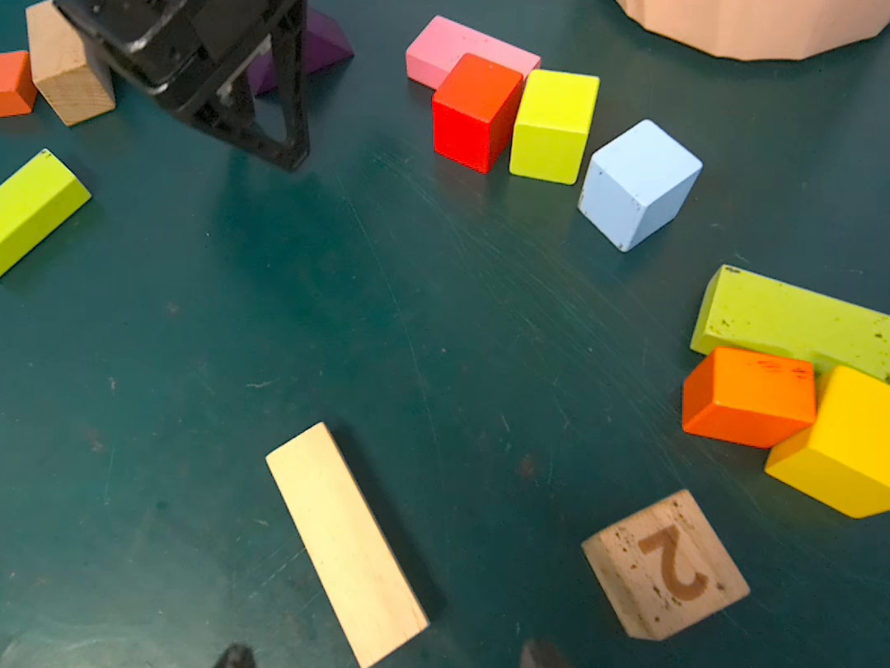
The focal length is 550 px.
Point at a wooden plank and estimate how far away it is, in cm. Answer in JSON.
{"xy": [378, 612], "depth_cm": 18.0}
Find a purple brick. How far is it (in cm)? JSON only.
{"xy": [329, 49], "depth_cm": 29.5}
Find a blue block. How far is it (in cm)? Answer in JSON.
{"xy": [642, 176], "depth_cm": 21.6}
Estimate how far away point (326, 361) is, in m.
0.23
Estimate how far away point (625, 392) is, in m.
0.21
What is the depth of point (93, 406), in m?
0.24
